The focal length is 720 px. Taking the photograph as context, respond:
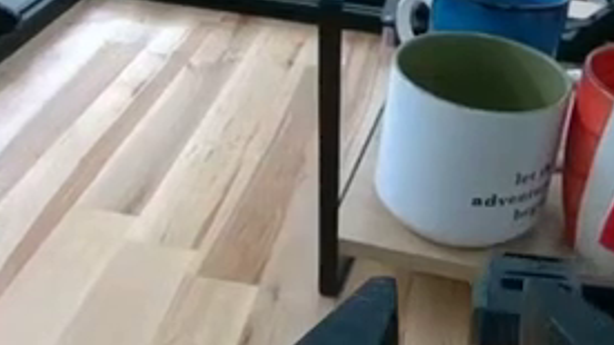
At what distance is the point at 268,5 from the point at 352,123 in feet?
0.73

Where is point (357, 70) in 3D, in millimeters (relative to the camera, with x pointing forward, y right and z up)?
(662, 48, 93)

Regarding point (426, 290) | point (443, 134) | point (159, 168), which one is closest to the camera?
point (443, 134)

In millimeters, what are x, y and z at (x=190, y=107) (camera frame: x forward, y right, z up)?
(595, -91, 51)

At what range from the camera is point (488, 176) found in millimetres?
356

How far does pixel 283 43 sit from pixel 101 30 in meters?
0.17

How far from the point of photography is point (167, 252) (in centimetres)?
45.2

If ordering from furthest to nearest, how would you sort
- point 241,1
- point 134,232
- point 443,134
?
point 241,1 > point 134,232 > point 443,134

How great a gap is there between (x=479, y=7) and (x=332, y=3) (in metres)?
0.13

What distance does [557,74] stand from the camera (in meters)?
0.38

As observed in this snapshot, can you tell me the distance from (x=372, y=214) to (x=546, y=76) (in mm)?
125

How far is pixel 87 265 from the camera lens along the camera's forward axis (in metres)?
0.44

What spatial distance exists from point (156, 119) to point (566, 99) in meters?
0.33

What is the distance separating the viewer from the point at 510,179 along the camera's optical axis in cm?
35.7

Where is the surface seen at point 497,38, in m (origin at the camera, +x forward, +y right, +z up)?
(0.405, 0.110, 0.077)

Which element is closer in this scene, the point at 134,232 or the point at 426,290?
the point at 426,290

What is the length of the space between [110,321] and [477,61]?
0.820ft

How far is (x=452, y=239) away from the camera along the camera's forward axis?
0.38 m

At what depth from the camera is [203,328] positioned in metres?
0.40

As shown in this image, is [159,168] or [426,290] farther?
[159,168]

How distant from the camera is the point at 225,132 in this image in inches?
22.28

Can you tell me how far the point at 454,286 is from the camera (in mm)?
432

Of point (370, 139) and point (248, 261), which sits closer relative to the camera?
point (248, 261)
